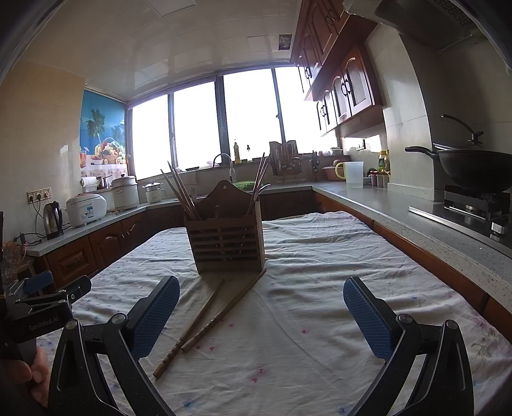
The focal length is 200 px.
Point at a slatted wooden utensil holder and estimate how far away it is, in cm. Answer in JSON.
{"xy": [226, 240], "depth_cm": 37.7}
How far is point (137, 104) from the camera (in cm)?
197.5
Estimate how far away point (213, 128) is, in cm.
208.8
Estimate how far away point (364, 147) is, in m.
1.484
